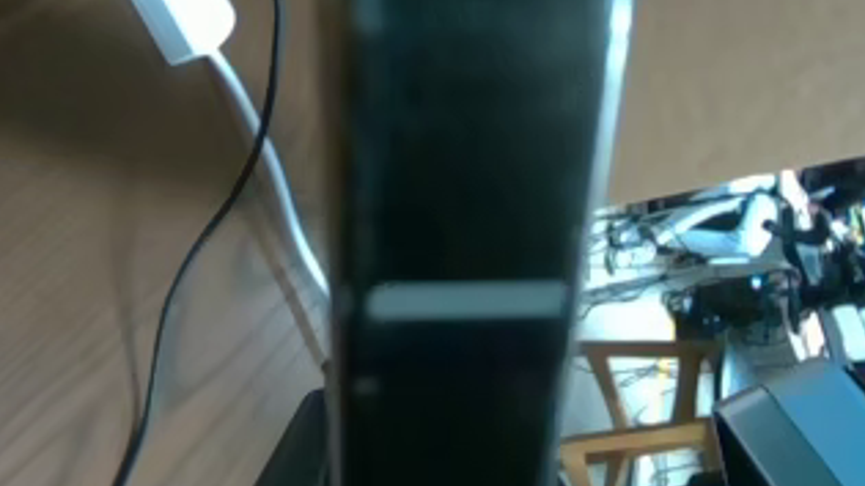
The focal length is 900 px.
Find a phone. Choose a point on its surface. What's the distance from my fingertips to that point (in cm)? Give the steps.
Where the fingertips would meet: pixel (425, 437), depth ≈ 9.5 cm
Phone: pixel (470, 97), depth ≈ 5.0 cm
Forward = object depth - fingertip depth = 5.0 - 9.5 = -4.5 cm
Right of the fingertips ≈ 0.3 cm
Down from the fingertips ≈ -3.5 cm
Total distance = √(forward² + right² + down²) = √((-4.5)² + 0.3² + (-3.5)²) = 5.7 cm
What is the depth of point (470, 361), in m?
0.059
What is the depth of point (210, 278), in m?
0.558
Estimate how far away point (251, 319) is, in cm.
58.1
